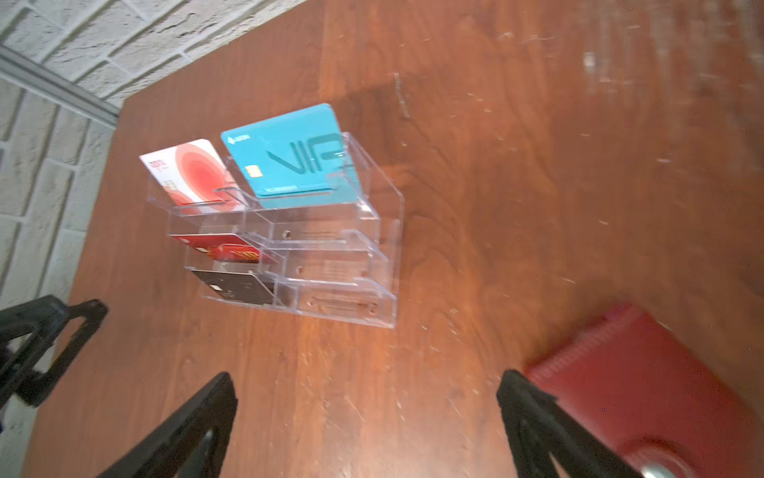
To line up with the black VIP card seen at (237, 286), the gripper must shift left.
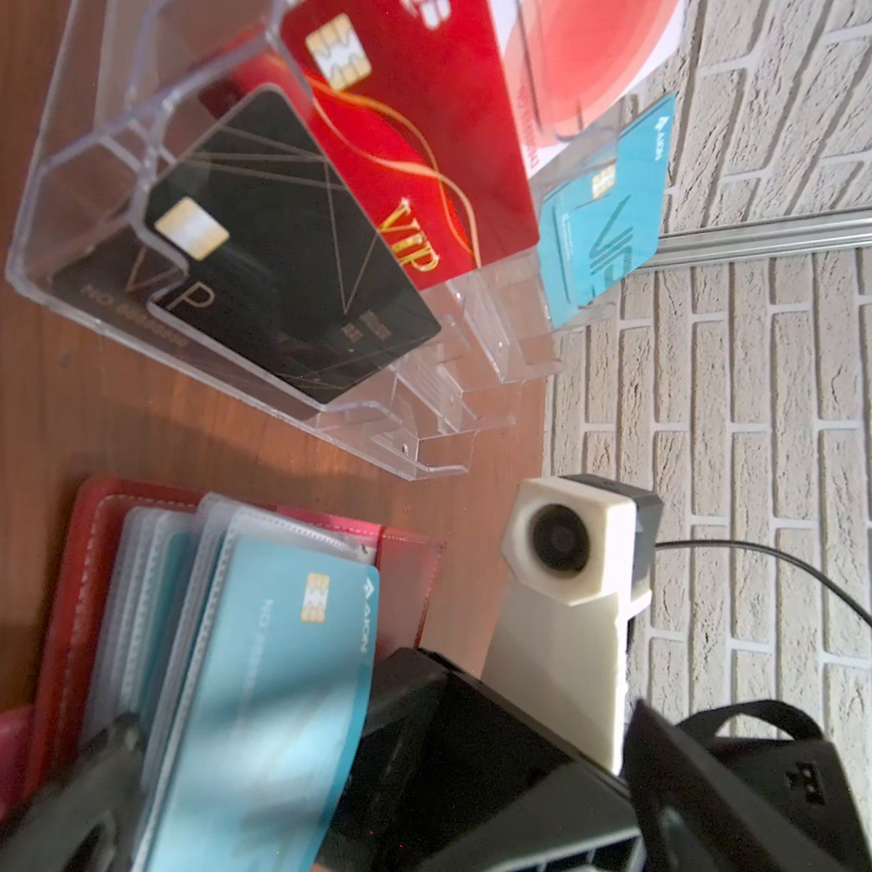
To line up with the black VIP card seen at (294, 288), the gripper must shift left.
